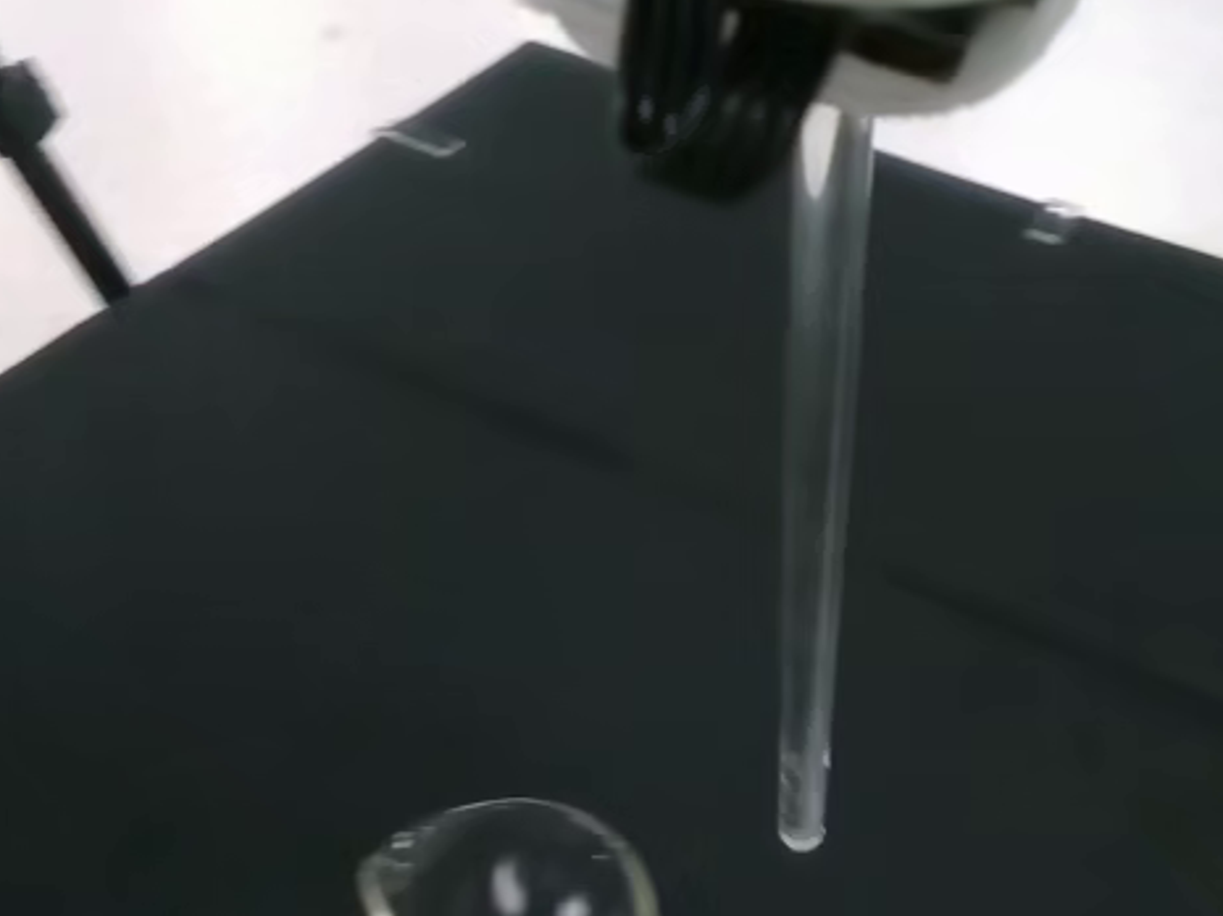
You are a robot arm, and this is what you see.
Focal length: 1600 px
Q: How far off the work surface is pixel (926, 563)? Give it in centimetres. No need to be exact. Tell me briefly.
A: Its height is 0 centimeters.
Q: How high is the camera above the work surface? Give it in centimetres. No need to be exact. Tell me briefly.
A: The camera is at 44 centimeters.
